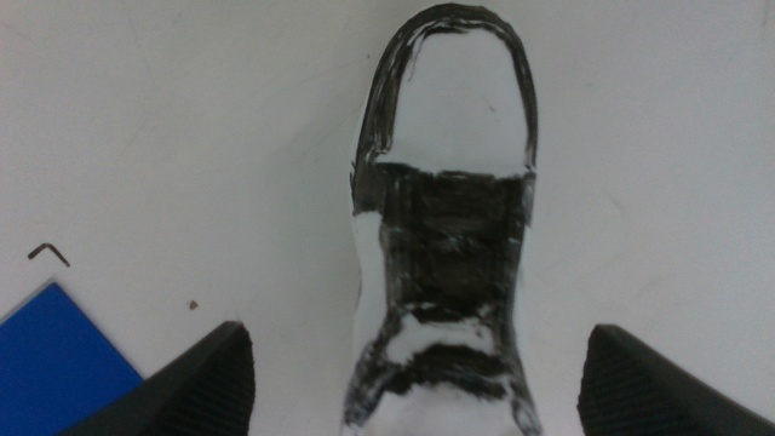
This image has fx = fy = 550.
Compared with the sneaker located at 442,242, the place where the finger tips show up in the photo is lower.
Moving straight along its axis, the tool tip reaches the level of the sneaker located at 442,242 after 3.4 centimetres.
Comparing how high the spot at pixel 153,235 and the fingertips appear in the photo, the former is higher.
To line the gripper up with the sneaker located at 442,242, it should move 0.8 centimetres right and 1.4 centimetres up.
